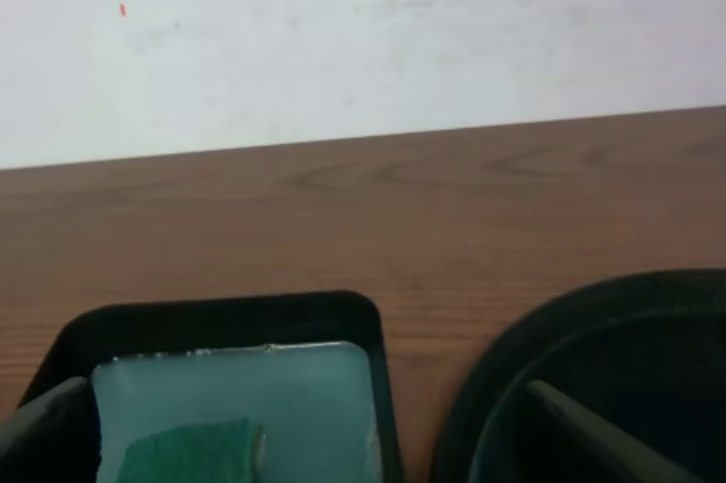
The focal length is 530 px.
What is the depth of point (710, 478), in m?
0.235
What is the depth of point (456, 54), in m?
0.559
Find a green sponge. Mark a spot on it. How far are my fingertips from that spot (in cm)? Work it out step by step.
Where the fingertips would meet: pixel (300, 408), depth ~ 9.5 cm
Green sponge: pixel (185, 470), depth ~ 23.7 cm
Ahead = object depth - fingertip depth = 23.7 - 9.5 = 14.2 cm
Right of the fingertips ~ -5.4 cm
Down from the fingertips ~ 7.9 cm
Straight-line distance = sqrt(ahead**2 + right**2 + down**2) = sqrt(14.2**2 + (-5.4)**2 + 7.9**2) = 17.1 cm
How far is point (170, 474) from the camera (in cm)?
23.6
